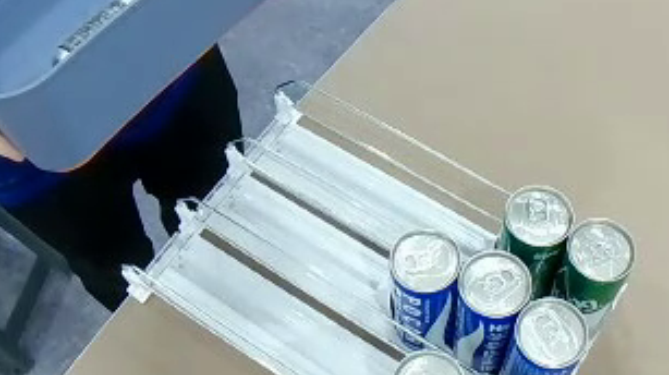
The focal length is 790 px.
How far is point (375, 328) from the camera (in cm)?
68.0
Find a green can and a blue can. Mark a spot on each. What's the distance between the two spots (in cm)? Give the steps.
Green can: at (537, 212), depth ≈ 57.3 cm
Blue can: at (493, 284), depth ≈ 54.8 cm
Gap across the image ≈ 6.4 cm
Depth gap = 57.3 - 54.8 = 2.5 cm
Straight-line distance = √(gap across the image² + depth gap²) = √(6.4² + 2.5²) = 6.9 cm
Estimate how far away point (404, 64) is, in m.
0.80
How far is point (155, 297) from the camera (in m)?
0.69
